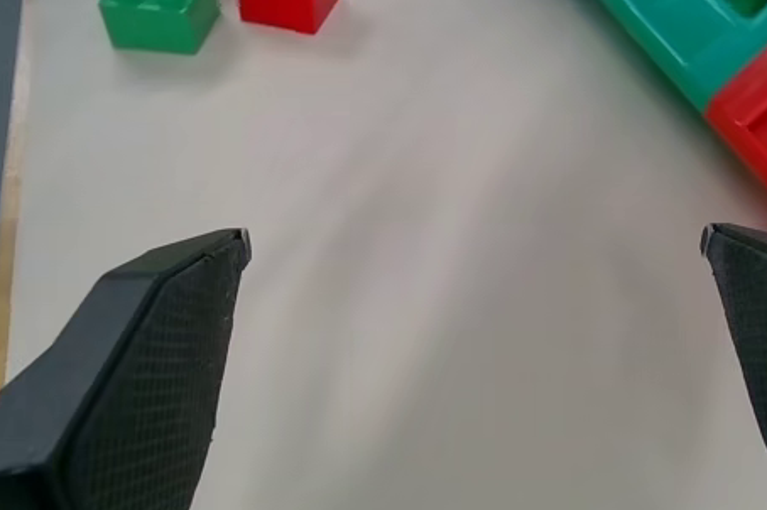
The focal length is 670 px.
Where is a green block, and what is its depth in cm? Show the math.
Position in the image: (159, 9)
Opposite edges: (100, 0), (218, 10)
Span in the image = √((218 - 100)² + (10 - 0)²) = 118 px
Physical span ≈ 4.1 cm
Distance = focal length × physical span / span in the image = 670 × 4.1 / 118 = 23.3 cm
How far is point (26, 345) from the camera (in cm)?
16.8
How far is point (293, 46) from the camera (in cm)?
26.3
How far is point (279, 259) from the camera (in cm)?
19.2
